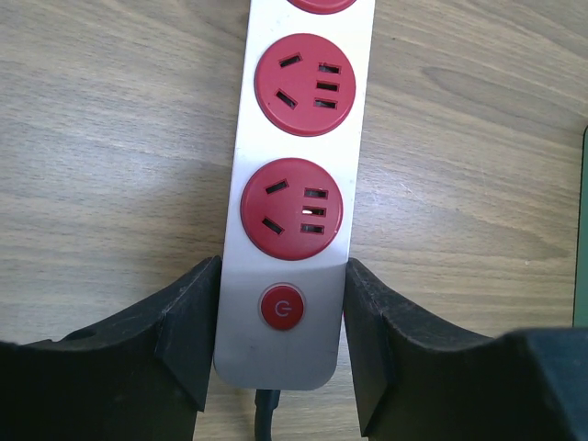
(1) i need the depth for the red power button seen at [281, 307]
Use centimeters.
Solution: approx. 12.8 cm
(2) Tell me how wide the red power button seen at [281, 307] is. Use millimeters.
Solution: approx. 15 mm
